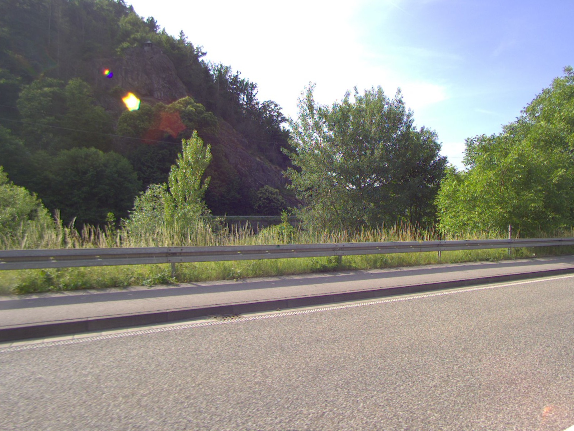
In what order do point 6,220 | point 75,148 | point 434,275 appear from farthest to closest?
point 75,148 → point 6,220 → point 434,275

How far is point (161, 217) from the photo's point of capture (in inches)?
1033

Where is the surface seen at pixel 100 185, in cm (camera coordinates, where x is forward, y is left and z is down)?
(5725, 2963, -453)

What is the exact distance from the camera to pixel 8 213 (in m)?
18.5

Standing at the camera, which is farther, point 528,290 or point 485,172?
point 485,172

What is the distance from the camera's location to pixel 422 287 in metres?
7.23

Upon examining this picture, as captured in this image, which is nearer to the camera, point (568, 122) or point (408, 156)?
point (568, 122)

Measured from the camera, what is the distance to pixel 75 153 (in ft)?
190

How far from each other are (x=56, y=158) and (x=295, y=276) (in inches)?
2501

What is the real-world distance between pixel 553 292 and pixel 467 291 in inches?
68.3

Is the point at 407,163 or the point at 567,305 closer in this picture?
the point at 567,305

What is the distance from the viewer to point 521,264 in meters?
10.2

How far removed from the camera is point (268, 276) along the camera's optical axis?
7250 millimetres

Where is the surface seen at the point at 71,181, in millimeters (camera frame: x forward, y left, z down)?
(60736, 36278, -5491)

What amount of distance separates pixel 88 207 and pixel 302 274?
59058 mm

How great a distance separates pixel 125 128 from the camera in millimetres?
76079

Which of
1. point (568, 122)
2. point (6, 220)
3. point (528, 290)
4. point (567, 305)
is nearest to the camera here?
point (567, 305)

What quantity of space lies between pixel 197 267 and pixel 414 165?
28.8 metres

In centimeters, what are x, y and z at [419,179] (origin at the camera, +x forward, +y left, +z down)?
(3221, -1222, -316)

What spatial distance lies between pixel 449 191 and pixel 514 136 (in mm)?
4013

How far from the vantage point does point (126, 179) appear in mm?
61080

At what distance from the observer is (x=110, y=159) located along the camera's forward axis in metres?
61.5

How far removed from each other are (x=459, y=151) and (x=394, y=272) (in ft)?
41.1
